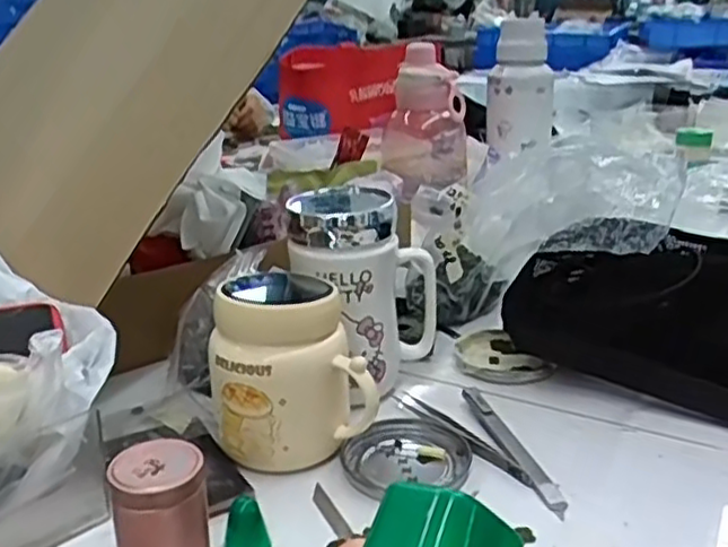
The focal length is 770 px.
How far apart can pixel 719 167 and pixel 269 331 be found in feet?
1.662

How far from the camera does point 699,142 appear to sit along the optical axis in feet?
4.038

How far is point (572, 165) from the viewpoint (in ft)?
1.936

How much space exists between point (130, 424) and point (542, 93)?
0.808 m

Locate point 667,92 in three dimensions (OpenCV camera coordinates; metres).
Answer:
(0.779, -0.465, 1.978)

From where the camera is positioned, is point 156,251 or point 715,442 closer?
point 715,442

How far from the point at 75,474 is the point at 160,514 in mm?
80

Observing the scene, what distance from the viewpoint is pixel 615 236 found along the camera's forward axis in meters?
0.529

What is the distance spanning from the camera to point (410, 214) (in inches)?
29.62

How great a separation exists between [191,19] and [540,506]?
0.414 meters

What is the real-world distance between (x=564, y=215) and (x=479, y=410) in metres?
0.154

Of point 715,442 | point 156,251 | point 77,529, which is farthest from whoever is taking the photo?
point 156,251

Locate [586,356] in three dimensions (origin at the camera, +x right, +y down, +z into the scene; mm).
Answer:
(158, 59, 548)

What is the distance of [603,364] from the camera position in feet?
1.791

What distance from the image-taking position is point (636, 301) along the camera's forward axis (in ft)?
1.770

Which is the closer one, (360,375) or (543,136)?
(360,375)

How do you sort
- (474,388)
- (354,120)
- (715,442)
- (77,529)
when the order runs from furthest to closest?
(354,120)
(474,388)
(715,442)
(77,529)

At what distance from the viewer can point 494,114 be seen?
3.933ft

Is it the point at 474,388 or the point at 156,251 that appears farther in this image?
the point at 156,251

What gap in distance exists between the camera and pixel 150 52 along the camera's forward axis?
58.3cm

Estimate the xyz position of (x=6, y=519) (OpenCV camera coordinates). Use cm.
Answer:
(-18.3, 12.6, 39.5)

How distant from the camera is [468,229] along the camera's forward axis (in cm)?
74.3

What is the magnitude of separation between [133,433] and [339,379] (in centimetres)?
14.5
